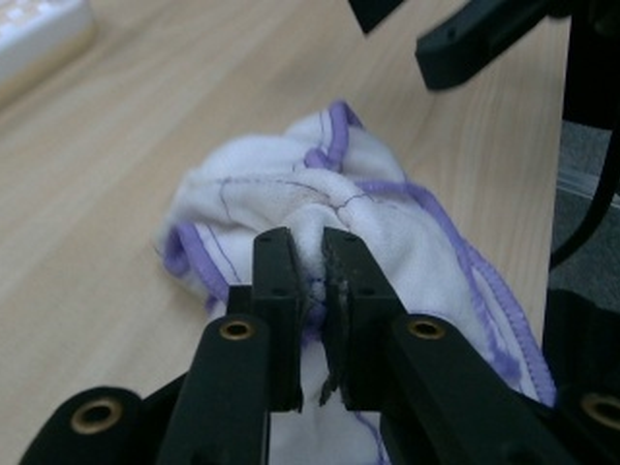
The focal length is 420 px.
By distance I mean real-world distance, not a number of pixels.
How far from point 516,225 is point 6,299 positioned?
0.217 meters

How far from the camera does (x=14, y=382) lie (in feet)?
0.427

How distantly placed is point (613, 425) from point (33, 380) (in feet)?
0.499

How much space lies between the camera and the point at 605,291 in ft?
2.844

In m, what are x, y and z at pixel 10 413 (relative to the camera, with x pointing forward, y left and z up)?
(0.125, 0.095, -0.058)

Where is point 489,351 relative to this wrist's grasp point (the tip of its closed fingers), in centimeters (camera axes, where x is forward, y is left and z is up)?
(2.6, -5.8, -3.1)

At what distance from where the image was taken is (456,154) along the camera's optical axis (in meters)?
0.229

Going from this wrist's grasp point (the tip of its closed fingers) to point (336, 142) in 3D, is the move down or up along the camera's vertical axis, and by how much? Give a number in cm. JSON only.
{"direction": "up", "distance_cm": 4.5}

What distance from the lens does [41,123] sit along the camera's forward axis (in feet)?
0.670

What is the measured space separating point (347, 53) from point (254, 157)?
0.154 m

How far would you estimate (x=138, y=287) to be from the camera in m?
0.157

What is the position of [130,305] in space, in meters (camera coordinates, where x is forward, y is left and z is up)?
(0.152, 0.067, -0.027)

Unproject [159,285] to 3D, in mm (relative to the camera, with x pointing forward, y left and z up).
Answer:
(159, 59, -21)

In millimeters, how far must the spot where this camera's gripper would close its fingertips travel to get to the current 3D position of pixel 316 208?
16

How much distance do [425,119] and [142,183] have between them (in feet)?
0.520

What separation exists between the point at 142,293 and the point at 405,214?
0.101 metres

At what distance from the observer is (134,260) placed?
0.164 metres

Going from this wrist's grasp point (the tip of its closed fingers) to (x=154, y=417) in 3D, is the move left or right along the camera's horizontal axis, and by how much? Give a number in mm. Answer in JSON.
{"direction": "left", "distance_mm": 21}

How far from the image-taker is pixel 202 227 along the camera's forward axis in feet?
0.467

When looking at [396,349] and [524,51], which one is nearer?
[396,349]

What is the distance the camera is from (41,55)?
0.719ft

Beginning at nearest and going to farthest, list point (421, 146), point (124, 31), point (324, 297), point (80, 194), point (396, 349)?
1. point (396, 349)
2. point (324, 297)
3. point (80, 194)
4. point (421, 146)
5. point (124, 31)

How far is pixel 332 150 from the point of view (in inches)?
6.78

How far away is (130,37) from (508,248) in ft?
0.826

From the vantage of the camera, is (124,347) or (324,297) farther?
(124,347)

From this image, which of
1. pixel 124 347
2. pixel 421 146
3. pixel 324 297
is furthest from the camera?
pixel 421 146

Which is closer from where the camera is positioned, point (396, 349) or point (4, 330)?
point (396, 349)
